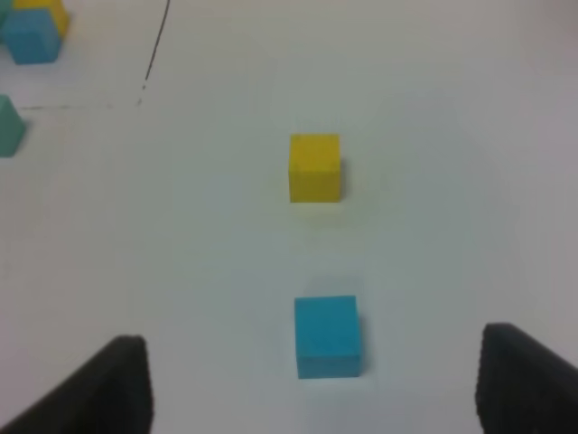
the sky-blue cube located at (326, 335) approach depth from the jaw tips:
18.7 centimetres.
sideways move to the sky-blue cube located at (326, 335):
2.5 centimetres right.
the yellow cube located at (313, 168) side-to-side offset from the jaws:
2.5 centimetres right.
